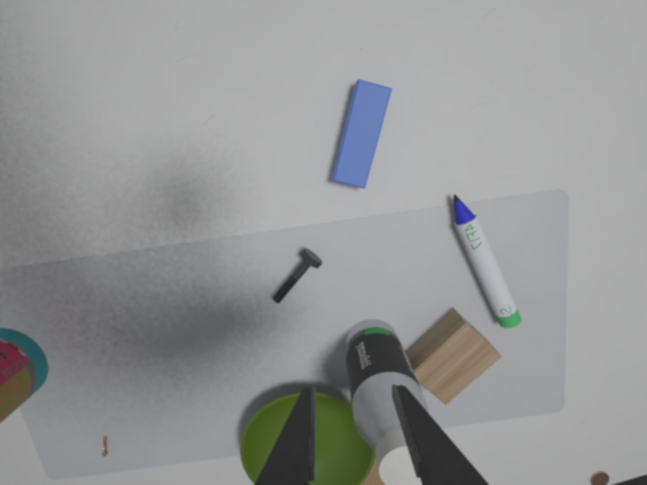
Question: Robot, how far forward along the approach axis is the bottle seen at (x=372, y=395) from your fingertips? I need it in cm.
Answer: 9.1

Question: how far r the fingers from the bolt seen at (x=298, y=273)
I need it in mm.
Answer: 173

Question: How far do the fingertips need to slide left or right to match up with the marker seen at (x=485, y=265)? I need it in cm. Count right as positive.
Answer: +11.9

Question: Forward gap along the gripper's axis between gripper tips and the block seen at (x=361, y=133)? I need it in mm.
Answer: 161

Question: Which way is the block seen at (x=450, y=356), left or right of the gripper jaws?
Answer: right

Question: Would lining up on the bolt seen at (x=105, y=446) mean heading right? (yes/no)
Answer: No.

